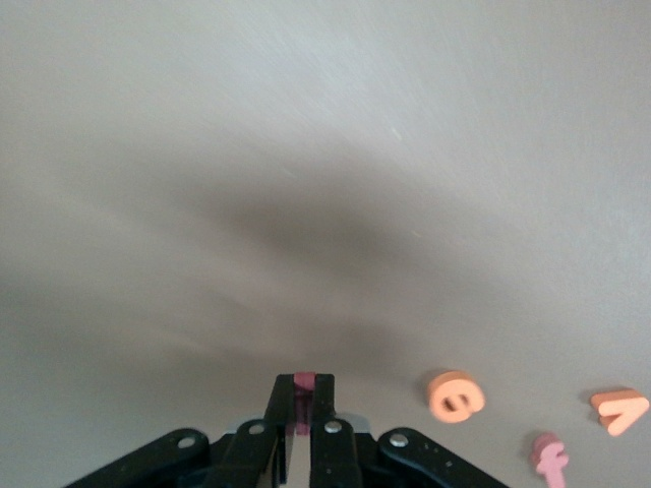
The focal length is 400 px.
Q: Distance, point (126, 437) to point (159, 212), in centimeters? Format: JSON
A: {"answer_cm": 12.3}
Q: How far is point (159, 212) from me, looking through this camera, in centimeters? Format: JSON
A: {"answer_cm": 17.3}
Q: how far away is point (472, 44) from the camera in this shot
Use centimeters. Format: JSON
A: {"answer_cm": 15.7}
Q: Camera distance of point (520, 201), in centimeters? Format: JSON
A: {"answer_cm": 17.4}
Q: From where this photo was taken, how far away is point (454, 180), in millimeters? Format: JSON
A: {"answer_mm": 171}
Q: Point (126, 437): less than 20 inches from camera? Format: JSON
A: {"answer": true}
